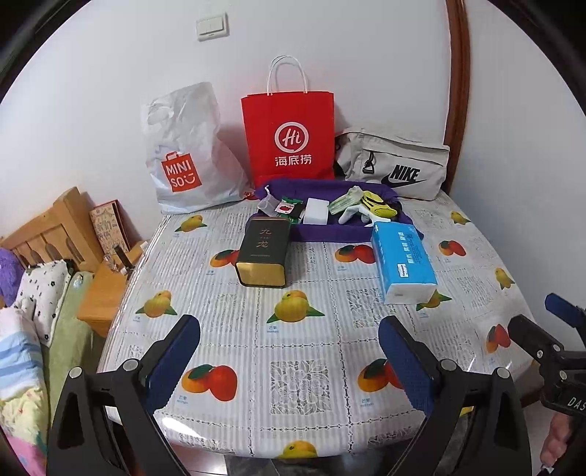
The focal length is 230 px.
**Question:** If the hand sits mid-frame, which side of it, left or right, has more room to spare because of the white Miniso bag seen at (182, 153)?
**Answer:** Right

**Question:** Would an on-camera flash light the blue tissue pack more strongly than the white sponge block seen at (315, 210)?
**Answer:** Yes

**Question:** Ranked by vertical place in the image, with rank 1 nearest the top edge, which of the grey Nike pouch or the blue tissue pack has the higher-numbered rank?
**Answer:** The blue tissue pack

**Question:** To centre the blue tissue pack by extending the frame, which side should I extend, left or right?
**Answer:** Right

